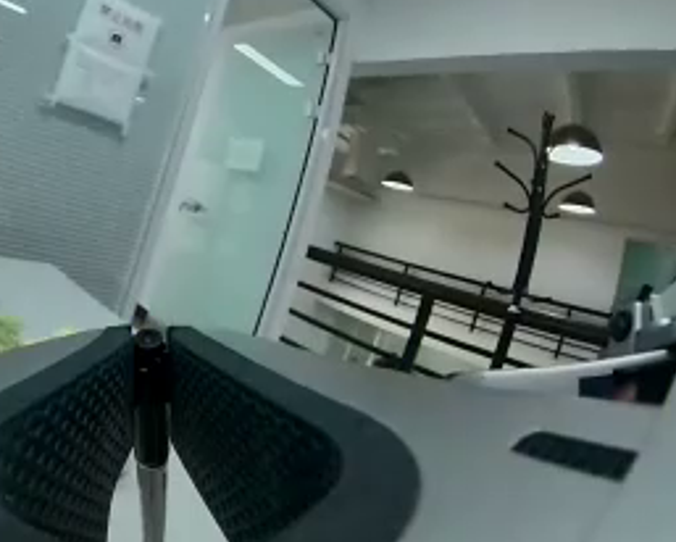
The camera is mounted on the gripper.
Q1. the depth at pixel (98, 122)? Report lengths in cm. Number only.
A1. 113.1

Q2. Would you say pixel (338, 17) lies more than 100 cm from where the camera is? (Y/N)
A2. Y

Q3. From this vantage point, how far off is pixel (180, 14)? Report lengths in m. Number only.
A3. 1.263

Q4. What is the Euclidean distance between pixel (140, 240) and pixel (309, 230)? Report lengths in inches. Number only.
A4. 42.2

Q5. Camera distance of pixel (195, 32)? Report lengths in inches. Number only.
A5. 53.4

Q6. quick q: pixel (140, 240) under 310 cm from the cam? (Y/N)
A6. Y

